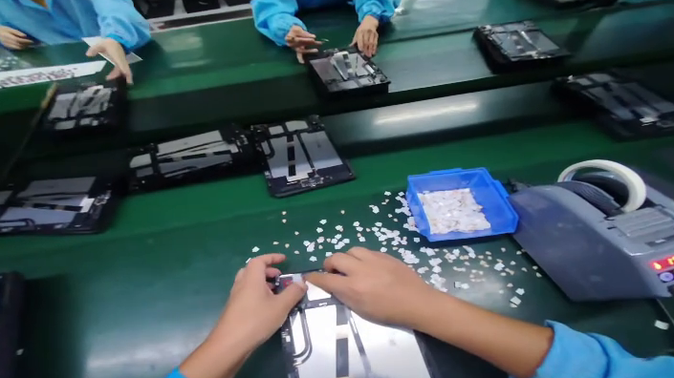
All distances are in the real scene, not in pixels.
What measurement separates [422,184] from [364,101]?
33.9cm

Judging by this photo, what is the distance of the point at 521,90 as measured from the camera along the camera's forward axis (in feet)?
2.397

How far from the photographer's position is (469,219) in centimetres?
47.9

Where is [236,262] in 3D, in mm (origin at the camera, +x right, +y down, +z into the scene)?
(-151, 146, 439)

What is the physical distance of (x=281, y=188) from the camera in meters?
0.539

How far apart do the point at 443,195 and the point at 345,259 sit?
266 millimetres

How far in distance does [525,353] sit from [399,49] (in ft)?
3.243

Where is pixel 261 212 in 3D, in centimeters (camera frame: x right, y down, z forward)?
(-12.9, 5.3, 51.0)

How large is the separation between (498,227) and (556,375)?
0.268m

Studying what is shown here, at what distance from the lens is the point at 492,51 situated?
0.820 metres

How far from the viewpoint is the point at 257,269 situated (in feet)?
1.146

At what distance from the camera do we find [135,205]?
52.9 centimetres

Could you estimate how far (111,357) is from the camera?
13.96 inches

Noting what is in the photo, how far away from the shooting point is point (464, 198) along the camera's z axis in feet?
1.677

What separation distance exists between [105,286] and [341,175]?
0.432 meters

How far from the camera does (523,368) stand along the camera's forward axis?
25.4cm

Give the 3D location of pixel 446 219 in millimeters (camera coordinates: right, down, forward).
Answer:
(172, 64, 479)
